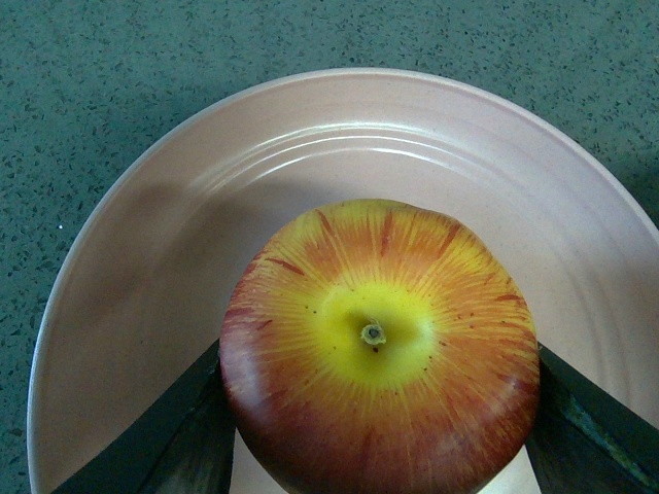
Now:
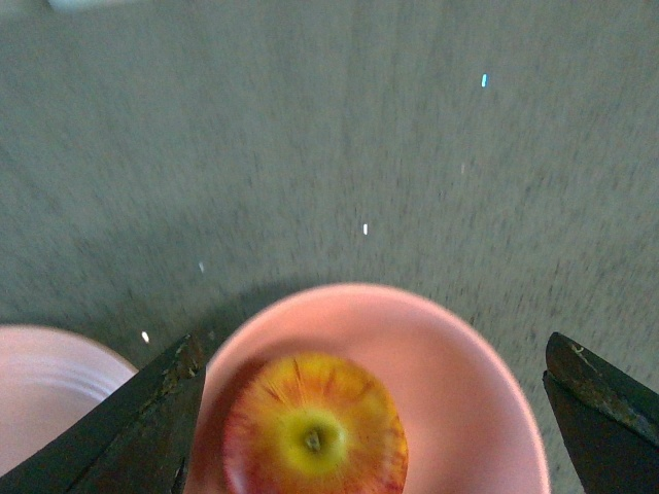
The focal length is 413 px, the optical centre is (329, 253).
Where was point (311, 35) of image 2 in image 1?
out of view
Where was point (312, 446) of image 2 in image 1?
moved
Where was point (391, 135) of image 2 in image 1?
out of view
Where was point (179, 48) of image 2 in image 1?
out of view
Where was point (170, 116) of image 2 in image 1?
out of view
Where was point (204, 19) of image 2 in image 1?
out of view
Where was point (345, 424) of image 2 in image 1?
moved
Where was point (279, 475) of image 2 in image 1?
moved
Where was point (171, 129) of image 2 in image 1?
out of view
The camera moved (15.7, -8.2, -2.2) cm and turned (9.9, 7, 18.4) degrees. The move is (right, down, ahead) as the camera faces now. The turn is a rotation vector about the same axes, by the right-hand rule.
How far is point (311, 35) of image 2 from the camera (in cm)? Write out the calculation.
Match in image 1: out of view, so can't triangulate
Depth by eye ≈ 37.3 cm
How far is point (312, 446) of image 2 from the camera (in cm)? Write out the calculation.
Match in image 1: it moved, so can't triangulate
Depth by eye ≈ 13.8 cm
